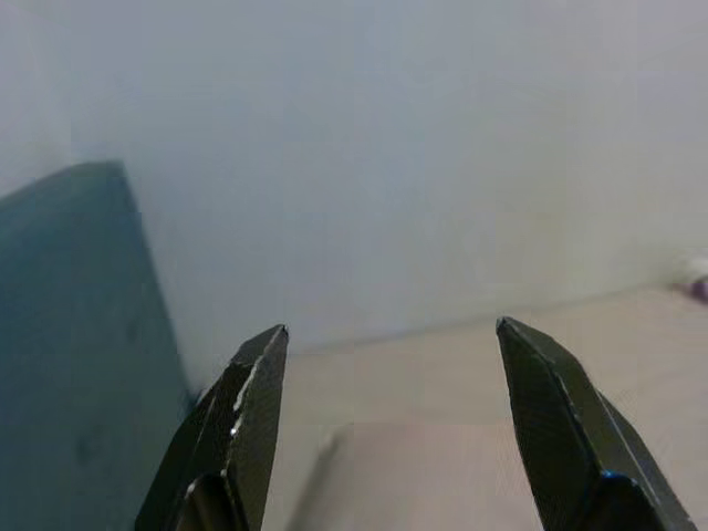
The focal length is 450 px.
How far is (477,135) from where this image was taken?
84.9 cm

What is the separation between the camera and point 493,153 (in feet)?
2.844

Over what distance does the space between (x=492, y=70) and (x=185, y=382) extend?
804 millimetres

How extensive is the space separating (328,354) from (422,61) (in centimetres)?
59.8

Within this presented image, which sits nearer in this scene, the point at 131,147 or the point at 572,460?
the point at 572,460

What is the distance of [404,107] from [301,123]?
0.615 ft

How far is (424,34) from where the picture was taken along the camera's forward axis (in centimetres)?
77.5

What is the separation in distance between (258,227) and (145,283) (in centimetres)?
22.2

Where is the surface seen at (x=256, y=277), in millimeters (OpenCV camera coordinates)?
(-191, 26, 858)

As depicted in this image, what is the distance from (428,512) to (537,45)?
30.73 inches

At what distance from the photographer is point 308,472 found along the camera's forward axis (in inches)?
26.67

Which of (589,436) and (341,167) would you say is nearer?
(589,436)

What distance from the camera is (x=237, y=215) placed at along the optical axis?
818mm

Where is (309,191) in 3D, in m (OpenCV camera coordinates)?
(-0.086, -0.131, 0.828)

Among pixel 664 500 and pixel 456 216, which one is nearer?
pixel 664 500

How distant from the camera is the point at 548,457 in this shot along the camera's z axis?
0.268ft

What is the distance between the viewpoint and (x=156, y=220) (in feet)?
2.612

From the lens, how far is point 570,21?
2.622 feet

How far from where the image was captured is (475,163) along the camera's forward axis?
0.867 m

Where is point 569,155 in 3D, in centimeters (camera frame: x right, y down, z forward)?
(42.9, -21.7, 89.9)

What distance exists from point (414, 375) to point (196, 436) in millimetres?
833
